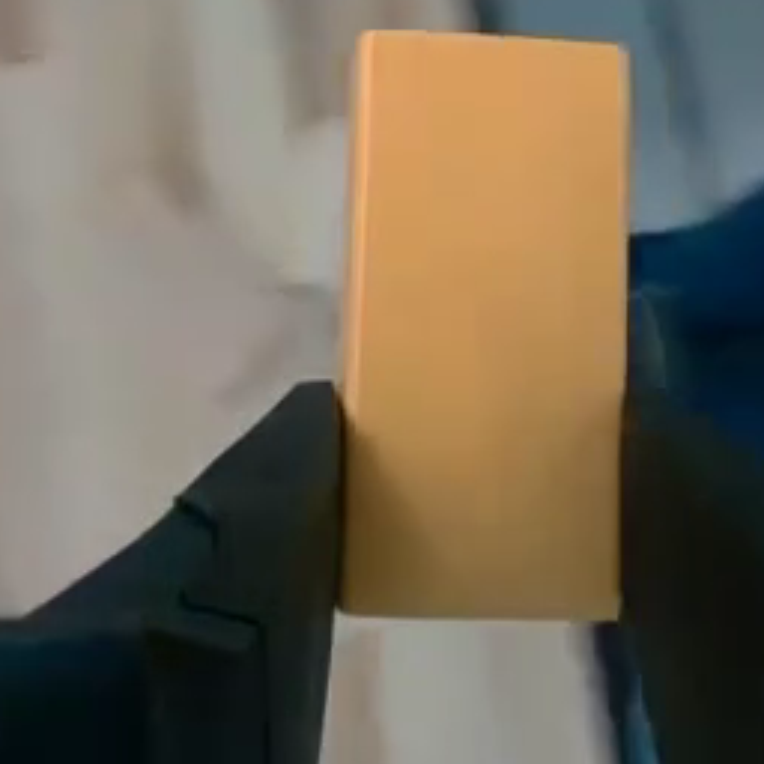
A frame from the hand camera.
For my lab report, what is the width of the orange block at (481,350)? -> 3.0 centimetres
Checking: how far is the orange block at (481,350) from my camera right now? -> 10.4 centimetres
